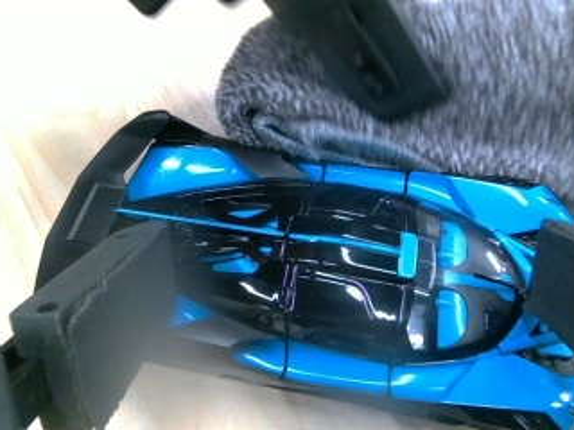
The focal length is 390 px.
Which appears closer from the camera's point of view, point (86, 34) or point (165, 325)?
point (165, 325)

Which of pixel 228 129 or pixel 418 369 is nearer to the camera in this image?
pixel 418 369

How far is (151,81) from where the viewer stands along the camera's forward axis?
0.574 feet

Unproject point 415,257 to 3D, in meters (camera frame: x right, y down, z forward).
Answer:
(0.030, 0.010, 0.089)

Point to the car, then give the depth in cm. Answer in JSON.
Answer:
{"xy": [332, 287], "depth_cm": 9.0}

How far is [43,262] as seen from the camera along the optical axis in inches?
3.60

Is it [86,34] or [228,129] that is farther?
[86,34]

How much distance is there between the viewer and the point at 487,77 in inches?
4.01

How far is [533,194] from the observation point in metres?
0.10

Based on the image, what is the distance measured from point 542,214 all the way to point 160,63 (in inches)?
6.47

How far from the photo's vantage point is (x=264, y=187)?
108 mm

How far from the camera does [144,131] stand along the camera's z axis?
11.9 cm

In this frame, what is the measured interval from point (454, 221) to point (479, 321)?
0.03 m

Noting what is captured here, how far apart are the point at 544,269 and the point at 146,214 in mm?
97

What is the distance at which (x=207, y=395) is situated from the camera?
112 mm

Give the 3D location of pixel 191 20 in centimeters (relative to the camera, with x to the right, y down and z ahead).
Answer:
(-4.6, -9.5, 19.2)

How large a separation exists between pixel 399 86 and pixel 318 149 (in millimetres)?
29

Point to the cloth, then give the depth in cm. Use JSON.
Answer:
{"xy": [546, 99], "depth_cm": 10.0}

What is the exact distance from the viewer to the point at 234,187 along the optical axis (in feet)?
0.36
